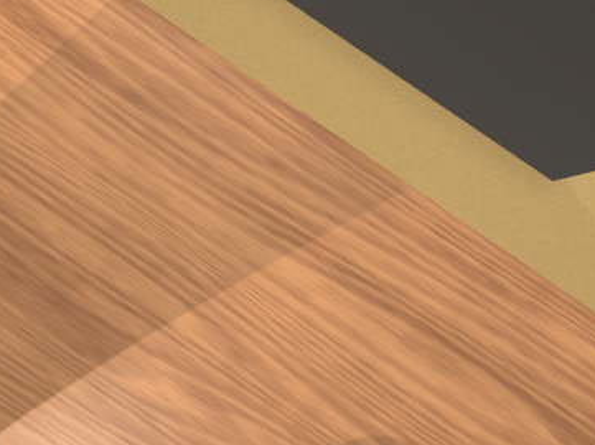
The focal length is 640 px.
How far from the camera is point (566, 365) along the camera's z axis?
1.083 feet

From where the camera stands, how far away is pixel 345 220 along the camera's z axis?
1.097 ft

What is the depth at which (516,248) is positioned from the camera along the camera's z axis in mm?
1124

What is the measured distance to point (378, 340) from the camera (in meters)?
0.33

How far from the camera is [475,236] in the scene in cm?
33.3

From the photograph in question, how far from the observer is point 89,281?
0.34 metres

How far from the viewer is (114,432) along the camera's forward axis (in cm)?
33.3

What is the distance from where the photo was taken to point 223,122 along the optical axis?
337 millimetres
